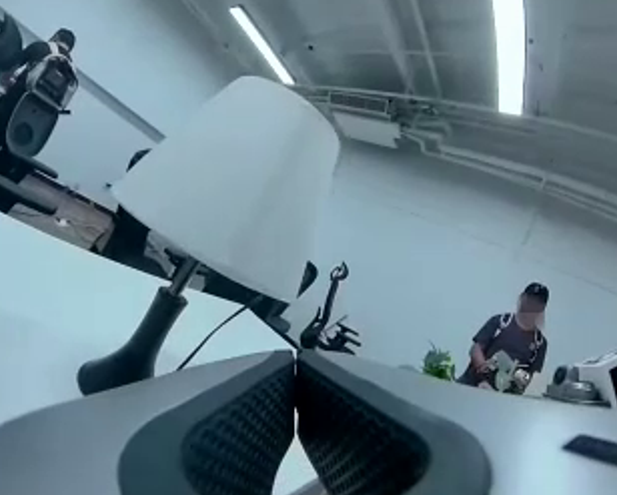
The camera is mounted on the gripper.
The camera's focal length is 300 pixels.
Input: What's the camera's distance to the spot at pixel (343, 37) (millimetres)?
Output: 2978 mm
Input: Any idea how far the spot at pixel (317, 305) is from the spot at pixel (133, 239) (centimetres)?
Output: 251.0 cm
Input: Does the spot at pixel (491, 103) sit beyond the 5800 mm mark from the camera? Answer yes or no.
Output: No
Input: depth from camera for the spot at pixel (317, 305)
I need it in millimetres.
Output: 3591 mm
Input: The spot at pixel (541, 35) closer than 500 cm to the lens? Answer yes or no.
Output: Yes
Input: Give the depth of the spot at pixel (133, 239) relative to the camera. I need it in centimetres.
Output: 139.5 cm
